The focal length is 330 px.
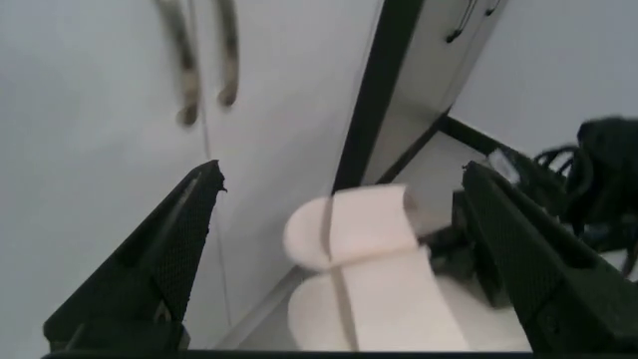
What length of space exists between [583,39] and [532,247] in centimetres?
135.8

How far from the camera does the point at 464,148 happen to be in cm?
145.8

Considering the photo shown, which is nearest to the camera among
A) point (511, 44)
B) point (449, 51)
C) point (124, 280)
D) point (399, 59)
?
point (124, 280)

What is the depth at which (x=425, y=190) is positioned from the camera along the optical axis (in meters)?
1.228

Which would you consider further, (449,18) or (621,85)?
(621,85)

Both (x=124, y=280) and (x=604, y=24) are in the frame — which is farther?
(x=604, y=24)

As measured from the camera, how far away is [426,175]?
4.249ft

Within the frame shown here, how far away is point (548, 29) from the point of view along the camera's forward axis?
1086 mm

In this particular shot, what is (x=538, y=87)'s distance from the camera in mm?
1186

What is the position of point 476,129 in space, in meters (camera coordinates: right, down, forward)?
(0.707, -0.232, 1.405)

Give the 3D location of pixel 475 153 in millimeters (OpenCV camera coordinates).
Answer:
(715, -130, 1432)

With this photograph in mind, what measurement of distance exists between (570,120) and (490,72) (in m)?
0.335

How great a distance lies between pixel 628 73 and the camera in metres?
1.022

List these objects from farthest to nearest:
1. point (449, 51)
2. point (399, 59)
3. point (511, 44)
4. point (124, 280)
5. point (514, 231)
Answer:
point (511, 44), point (449, 51), point (399, 59), point (514, 231), point (124, 280)

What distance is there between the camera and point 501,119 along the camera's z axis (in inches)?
52.06

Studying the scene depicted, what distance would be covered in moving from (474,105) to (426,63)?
0.721 metres

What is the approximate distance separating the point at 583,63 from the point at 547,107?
17.5cm

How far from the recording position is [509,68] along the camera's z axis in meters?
1.213

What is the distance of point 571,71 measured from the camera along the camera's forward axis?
1.104 metres

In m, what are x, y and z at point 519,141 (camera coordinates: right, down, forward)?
(0.848, -0.170, 1.319)

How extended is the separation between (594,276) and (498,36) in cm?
139.0
